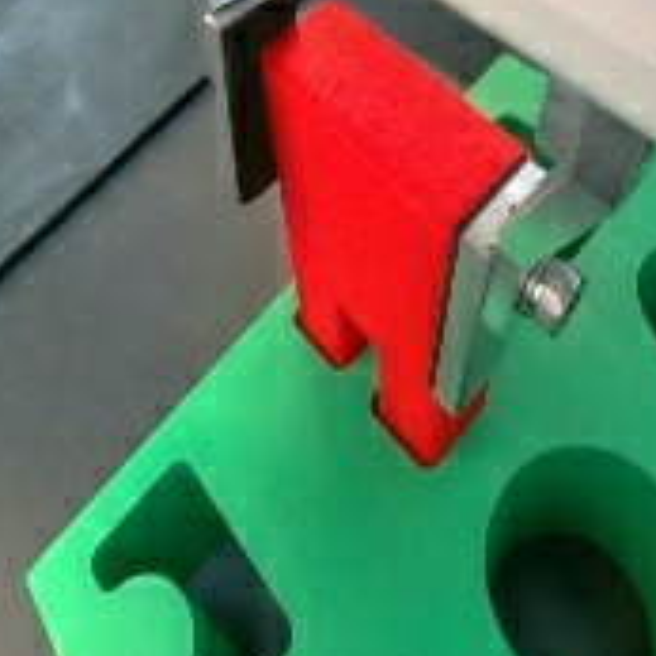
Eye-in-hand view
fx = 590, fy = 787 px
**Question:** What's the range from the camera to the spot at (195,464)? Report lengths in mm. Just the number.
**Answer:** 191

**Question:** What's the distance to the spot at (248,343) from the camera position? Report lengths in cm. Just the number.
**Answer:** 20.8

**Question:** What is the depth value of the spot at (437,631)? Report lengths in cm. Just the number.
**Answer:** 15.2

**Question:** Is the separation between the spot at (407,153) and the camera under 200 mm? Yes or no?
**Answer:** Yes

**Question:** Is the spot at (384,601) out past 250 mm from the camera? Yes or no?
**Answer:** No

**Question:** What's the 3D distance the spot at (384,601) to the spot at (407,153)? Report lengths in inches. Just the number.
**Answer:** 3.5

